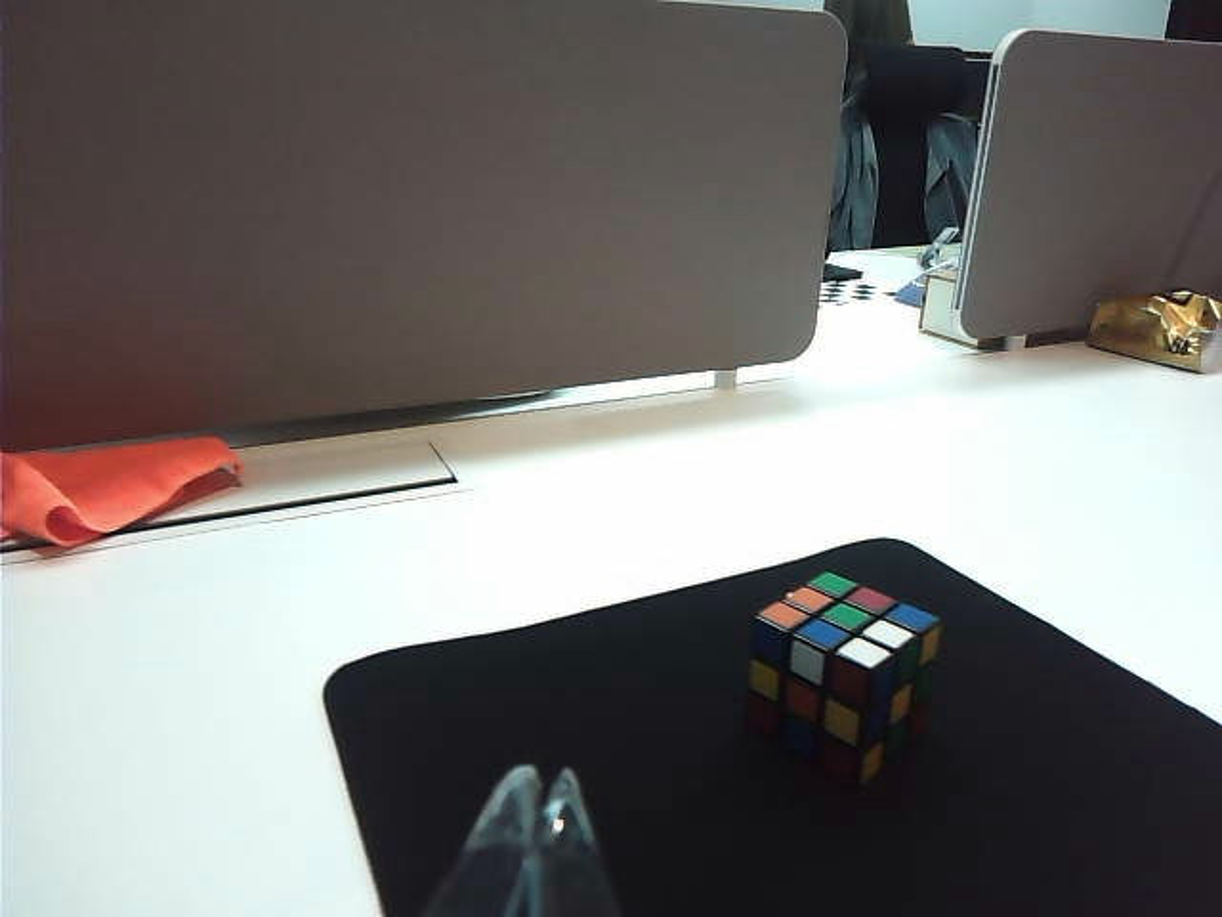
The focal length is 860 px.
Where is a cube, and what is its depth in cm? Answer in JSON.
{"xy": [842, 660], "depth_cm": 34.1}
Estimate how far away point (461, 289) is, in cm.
72.6
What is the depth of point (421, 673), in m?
0.424
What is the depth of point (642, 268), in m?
0.788
